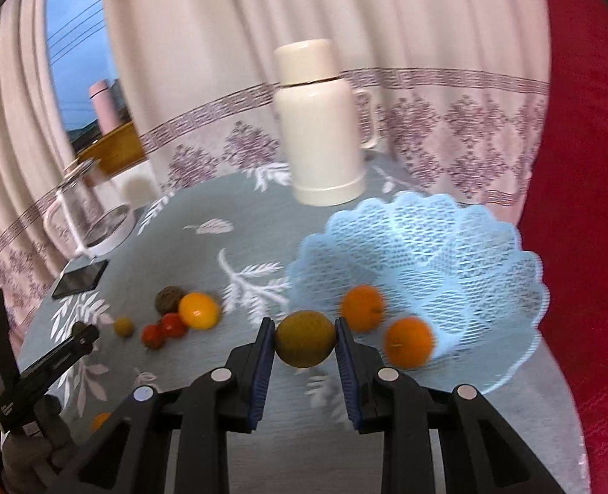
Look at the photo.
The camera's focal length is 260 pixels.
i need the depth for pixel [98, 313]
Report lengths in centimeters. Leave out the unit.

30.2

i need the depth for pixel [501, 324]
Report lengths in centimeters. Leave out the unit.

16.1

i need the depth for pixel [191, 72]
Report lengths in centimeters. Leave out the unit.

45.3

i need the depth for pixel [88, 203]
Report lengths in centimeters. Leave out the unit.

40.4

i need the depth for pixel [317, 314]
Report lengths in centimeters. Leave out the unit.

11.5

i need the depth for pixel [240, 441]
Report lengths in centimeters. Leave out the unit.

15.7

